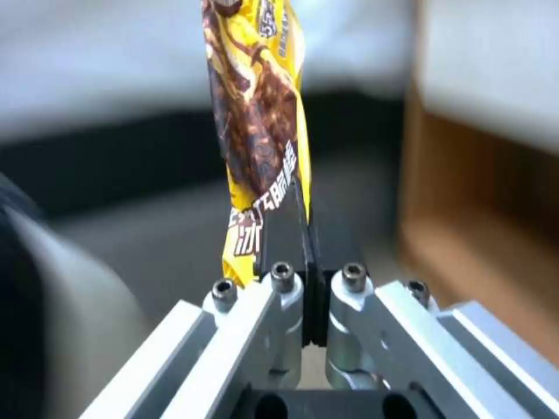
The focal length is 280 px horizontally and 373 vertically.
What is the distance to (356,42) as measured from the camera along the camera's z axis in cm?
40.9

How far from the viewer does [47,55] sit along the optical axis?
0.347 m

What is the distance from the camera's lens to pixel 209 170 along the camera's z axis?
17.80 inches

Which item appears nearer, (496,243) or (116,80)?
(116,80)

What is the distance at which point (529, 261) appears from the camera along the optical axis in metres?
0.440

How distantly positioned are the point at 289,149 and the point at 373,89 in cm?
35.0

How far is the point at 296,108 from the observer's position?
0.454 ft

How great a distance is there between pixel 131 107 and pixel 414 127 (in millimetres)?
419

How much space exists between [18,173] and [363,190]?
547mm

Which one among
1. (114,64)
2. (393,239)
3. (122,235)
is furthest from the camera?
(393,239)

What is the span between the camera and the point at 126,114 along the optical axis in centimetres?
39.7

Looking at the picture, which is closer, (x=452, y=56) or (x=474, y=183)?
(x=452, y=56)

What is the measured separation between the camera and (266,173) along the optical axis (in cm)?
13.6

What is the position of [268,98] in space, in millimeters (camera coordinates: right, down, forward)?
(-6, -40, 136)

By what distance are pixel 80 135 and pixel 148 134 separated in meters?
0.092

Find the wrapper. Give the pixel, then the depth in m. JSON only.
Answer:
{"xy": [256, 117], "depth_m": 0.135}

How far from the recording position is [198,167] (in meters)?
0.447

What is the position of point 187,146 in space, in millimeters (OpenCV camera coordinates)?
(-142, -74, 436)
